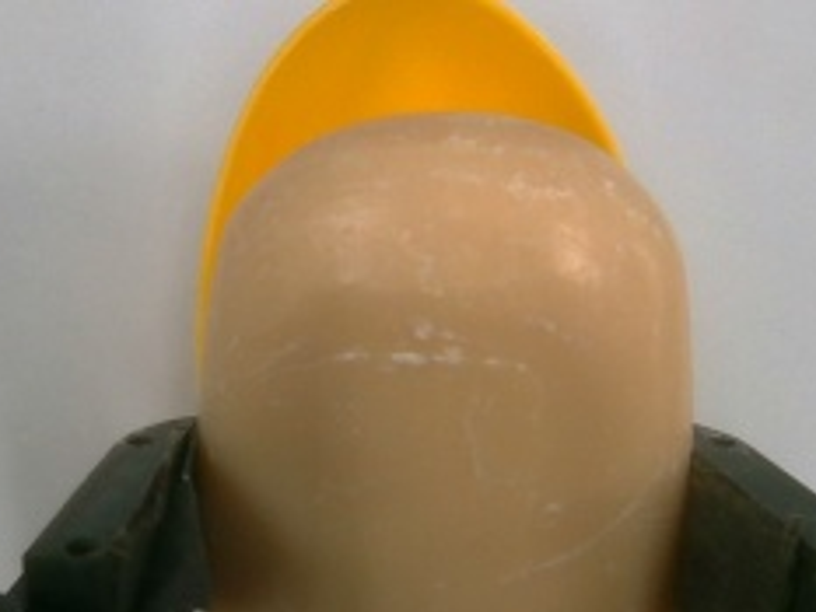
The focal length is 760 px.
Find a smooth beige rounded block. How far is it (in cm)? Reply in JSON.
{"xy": [446, 368], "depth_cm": 7.2}
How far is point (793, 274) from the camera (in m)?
0.185
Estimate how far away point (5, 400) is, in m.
0.176
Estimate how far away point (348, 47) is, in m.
0.163
